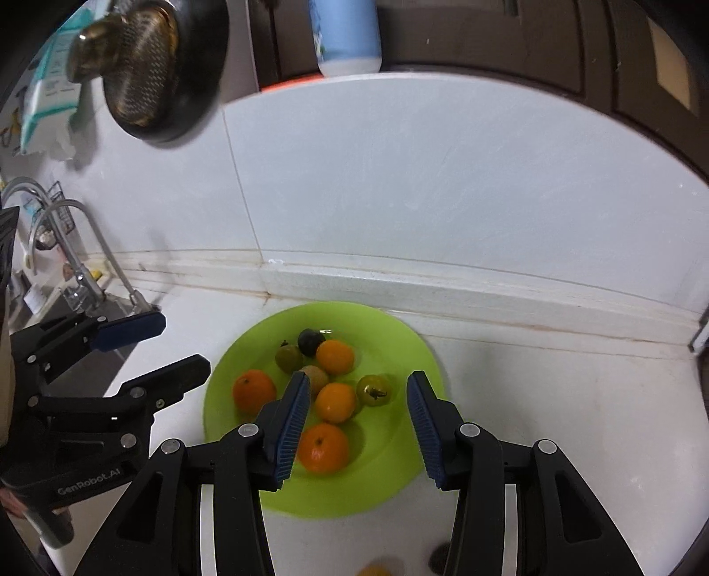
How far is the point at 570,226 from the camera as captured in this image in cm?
19.5

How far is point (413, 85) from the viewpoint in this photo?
0.158 metres

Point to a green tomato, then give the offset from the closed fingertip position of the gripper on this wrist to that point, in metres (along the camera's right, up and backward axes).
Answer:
(375, 390), offset (0.012, -0.032, -0.081)

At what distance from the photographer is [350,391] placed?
8.26 inches

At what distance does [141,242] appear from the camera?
0.373 meters

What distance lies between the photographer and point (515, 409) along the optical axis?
0.680 feet

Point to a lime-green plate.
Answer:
[390, 447]

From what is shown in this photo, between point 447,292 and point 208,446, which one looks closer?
point 208,446

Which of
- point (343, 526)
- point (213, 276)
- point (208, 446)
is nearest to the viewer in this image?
point (208, 446)

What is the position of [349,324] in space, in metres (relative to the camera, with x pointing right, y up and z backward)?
(-0.009, -0.021, -0.283)

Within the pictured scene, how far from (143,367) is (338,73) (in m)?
0.399

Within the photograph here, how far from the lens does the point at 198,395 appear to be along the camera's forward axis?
0.798ft

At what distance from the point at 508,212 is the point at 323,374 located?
222 millimetres

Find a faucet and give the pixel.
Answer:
(104, 244)

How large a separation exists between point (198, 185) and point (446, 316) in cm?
33.3

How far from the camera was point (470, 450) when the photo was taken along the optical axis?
0.067 meters

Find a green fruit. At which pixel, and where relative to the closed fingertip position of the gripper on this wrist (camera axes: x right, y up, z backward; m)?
(289, 357), offset (-0.065, -0.013, -0.113)

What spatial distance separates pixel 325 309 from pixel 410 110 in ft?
0.701

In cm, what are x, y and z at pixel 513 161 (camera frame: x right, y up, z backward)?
(12.9, 11.8, -17.7)

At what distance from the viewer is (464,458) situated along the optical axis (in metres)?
0.067

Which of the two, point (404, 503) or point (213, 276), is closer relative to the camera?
point (404, 503)

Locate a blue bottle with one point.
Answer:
(346, 31)

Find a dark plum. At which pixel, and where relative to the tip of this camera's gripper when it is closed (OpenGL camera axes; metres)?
(311, 341), offset (-0.045, 0.001, -0.126)
